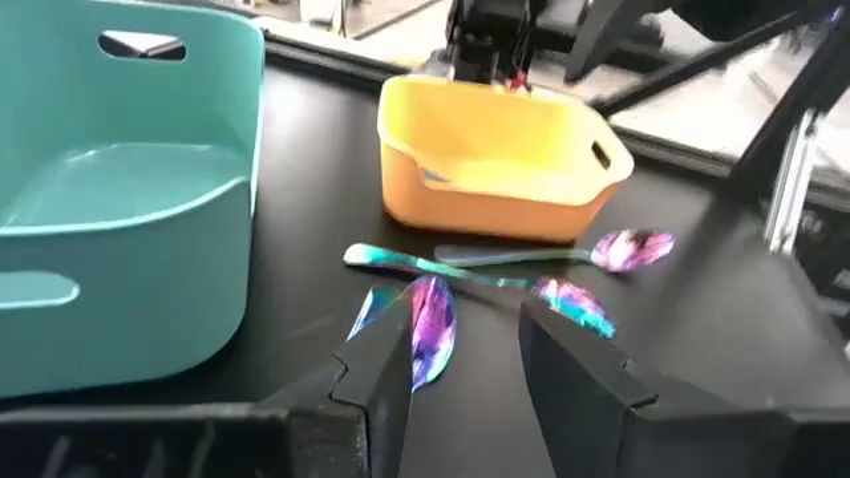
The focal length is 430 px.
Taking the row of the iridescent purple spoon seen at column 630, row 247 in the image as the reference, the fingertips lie below it.
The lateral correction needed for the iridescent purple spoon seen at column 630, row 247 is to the right.
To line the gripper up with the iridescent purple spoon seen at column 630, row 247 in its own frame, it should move 0.15m to the right and 0.06m down.
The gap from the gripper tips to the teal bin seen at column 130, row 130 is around 0.38m.
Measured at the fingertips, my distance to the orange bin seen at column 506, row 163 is 0.36m.
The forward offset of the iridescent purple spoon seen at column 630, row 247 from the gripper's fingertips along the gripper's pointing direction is 0.22m.
